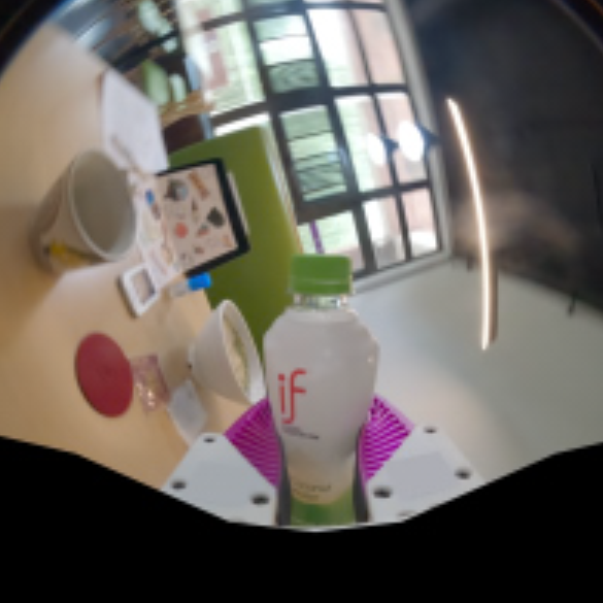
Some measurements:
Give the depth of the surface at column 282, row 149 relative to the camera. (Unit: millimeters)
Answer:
I'd estimate 2623 mm.
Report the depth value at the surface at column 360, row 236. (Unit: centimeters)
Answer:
Maybe 319 cm.
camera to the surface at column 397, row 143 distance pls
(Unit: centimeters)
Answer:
Somewhere near 208 cm.
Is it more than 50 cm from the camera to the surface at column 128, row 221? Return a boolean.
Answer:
false
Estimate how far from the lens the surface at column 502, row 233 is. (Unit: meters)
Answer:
2.22 m from the camera.
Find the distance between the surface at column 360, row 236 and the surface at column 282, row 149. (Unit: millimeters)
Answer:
Around 1387 mm, point to point.
